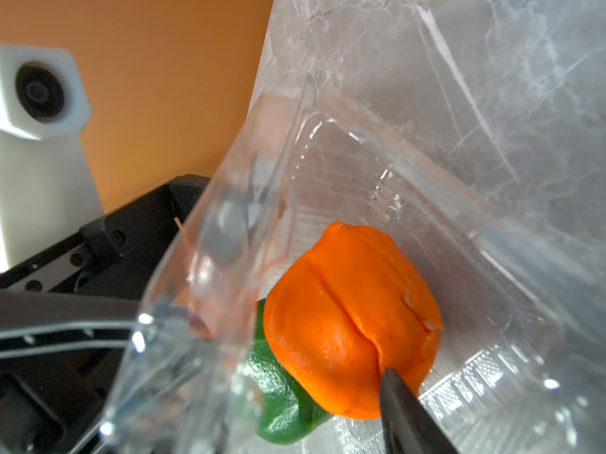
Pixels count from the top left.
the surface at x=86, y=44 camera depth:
46.1 cm
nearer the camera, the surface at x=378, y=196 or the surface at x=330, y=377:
The surface at x=330, y=377
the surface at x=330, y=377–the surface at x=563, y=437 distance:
7.6 cm
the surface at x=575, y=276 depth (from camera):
9.5 cm
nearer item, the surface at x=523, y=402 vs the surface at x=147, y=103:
The surface at x=523, y=402
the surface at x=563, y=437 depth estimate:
9.1 cm
